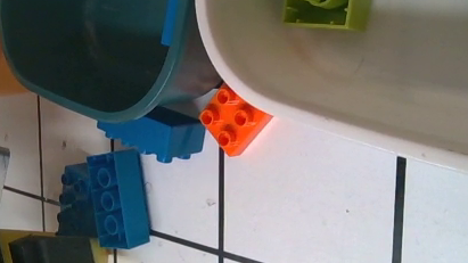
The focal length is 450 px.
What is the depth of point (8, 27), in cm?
28.7
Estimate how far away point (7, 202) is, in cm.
44.3
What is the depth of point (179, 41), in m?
0.190
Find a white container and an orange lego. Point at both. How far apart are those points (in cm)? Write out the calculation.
White container: at (448, 83), depth ~ 18.2 cm
Orange lego: at (232, 120), depth ~ 23.9 cm
Difference in the image plane ~ 8.4 cm
Depth difference = 23.9 - 18.2 = 5.7 cm
Total distance = sqrt(difference in the image plane**2 + depth difference**2) = sqrt(8.4**2 + 5.7**2) = 10.2 cm
